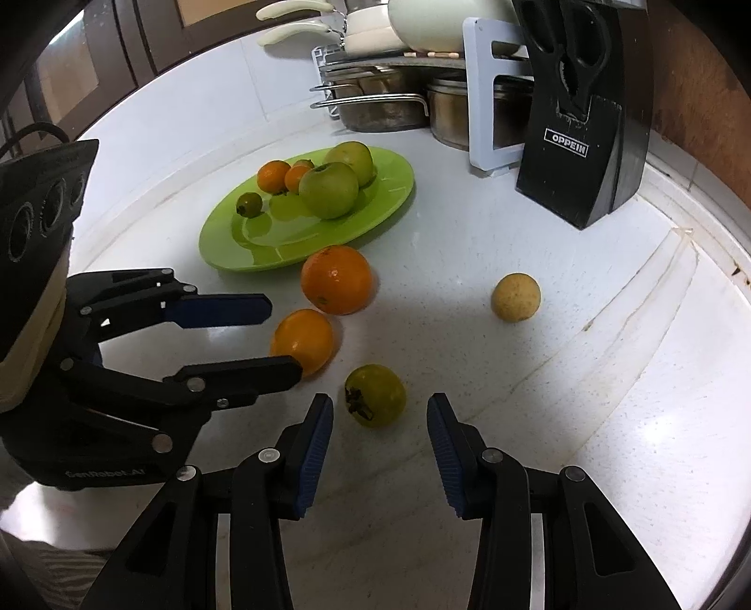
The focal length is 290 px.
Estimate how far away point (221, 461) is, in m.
0.132
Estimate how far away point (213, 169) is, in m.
0.430
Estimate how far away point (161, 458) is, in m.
0.060
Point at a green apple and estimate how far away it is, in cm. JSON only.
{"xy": [329, 189], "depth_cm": 20.2}
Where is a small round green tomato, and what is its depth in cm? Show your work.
Position in the image: (374, 390)
Endpoints: (375, 364), (375, 427)
Apparent span = 427 - 364 = 63 px
Actual span ≈ 2.8 cm
Depth = focal length * actual span / apparent span = 290 * 2.8 / 63 = 12.9 cm
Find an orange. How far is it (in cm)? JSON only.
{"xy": [337, 276], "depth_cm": 15.2}
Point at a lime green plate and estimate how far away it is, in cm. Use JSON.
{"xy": [285, 233], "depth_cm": 23.6}
